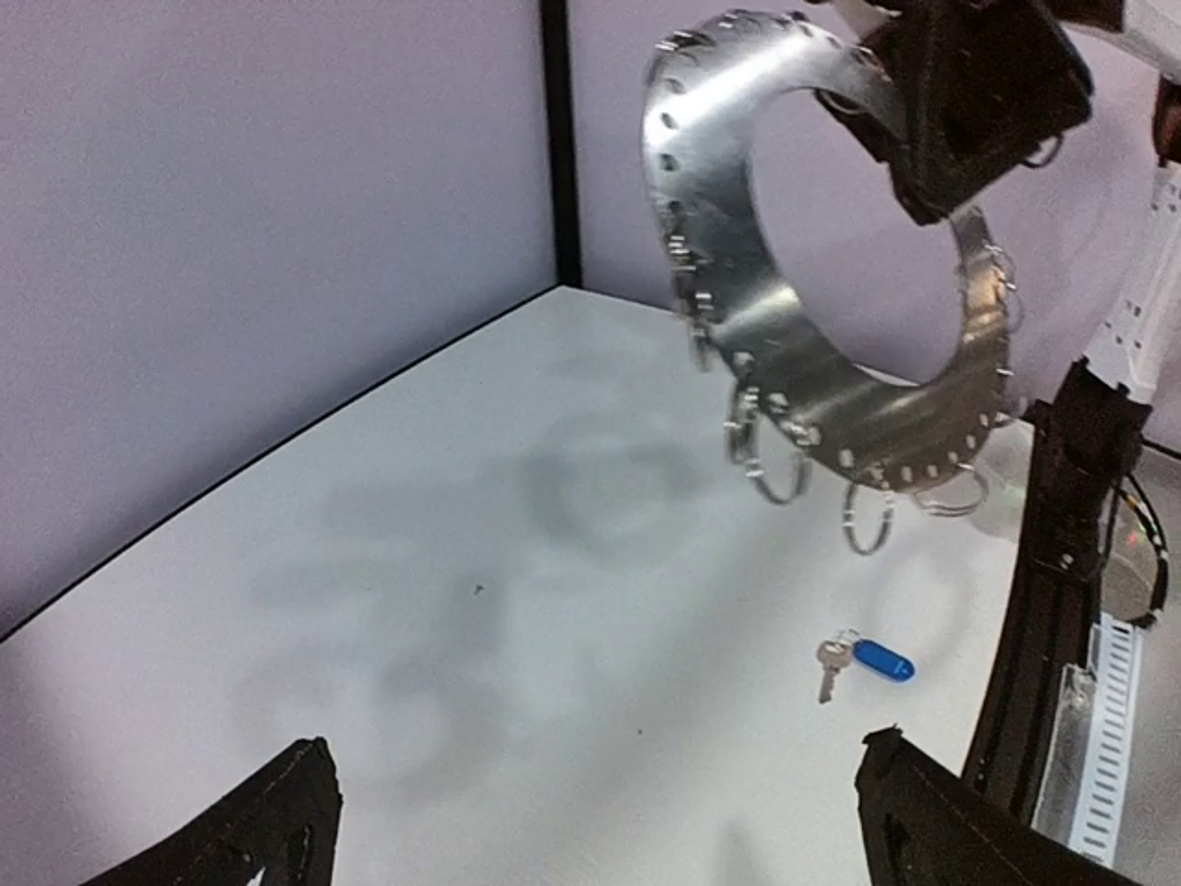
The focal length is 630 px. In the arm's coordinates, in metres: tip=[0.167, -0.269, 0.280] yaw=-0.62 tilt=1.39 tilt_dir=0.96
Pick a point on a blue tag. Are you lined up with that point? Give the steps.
Blue tag: at (871, 654)
Spot straight below the gripper: below the picture
Gap right in the picture ≈ 0.180 m
Gap up in the picture ≈ 0.196 m
Picture right, in the arm's axes = (cos(yaw), sin(yaw)) = (cos(-0.62), sin(-0.62)) = (0.814, -0.581)
Picture up, in the arm's axes = (-sin(yaw), cos(yaw)) = (0.581, 0.814)
Move = gap right * picture right + gap up * picture up = 0.180 * (0.814, -0.581) + 0.196 * (0.581, 0.814) = (0.260, 0.055) m
New position = tip + move = (0.167, -0.269) + (0.260, 0.055) = (0.427, -0.214) m
Distance to move = sqrt(0.260^2 + 0.055^2) = 0.266 m
Lined up (within 0.02 m)? 0.266 >= 0.02, so no
